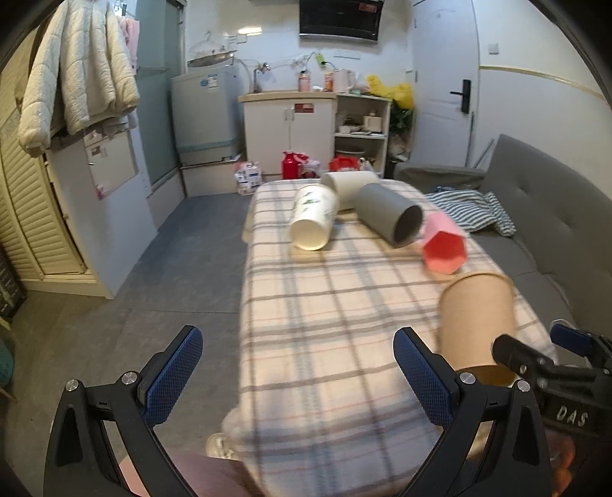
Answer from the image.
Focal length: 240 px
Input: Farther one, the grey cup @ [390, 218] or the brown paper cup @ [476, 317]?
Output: The grey cup
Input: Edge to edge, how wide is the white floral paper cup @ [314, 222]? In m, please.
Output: 0.059 m
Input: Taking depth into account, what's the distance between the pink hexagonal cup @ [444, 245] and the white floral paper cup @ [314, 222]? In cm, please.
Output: 17.9 cm
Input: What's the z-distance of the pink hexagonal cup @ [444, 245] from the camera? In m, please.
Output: 0.270 m
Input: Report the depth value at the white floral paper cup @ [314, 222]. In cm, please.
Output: 29.4 cm
